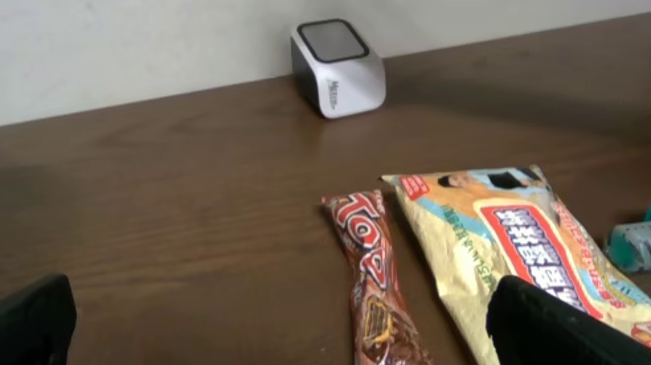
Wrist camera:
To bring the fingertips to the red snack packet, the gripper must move 6.4 cm to the right, 13.5 cm down and 8.8 cm forward.
